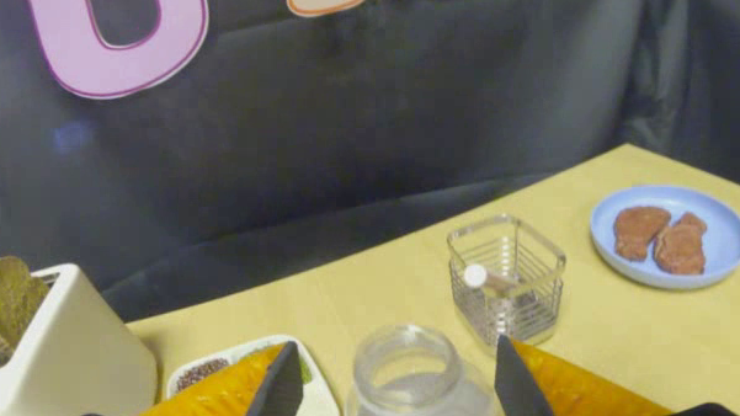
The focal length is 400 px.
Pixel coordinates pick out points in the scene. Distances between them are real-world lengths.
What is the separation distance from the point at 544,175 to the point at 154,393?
72.0 cm

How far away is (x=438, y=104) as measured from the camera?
0.58m

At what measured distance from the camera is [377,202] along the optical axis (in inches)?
24.26

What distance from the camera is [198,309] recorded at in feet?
1.47

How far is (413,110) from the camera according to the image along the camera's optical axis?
1.866 ft

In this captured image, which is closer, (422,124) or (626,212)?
(626,212)

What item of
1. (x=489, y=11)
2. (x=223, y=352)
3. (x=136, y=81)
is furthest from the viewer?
(x=489, y=11)

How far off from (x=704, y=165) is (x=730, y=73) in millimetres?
300

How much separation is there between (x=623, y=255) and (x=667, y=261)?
0.174 ft

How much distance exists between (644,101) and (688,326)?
71.8 cm

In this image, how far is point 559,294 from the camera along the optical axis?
29.5 cm

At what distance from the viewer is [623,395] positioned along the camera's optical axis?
0.283 ft

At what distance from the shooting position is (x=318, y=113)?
0.53m

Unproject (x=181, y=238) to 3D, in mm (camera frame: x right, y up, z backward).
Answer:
(-271, -51, -535)

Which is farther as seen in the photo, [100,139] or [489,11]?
[489,11]

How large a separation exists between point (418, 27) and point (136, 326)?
0.60 metres

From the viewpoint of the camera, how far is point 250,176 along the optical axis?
535 mm

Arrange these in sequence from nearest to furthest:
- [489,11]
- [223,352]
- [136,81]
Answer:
[223,352]
[136,81]
[489,11]

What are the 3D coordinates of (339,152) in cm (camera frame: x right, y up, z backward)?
(-4.4, 9.0, -56.2)

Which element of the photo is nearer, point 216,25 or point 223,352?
point 223,352

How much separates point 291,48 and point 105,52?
0.25 m

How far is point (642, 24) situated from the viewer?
647 mm

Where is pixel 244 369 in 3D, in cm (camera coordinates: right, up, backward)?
(-4.3, -6.2, -12.2)
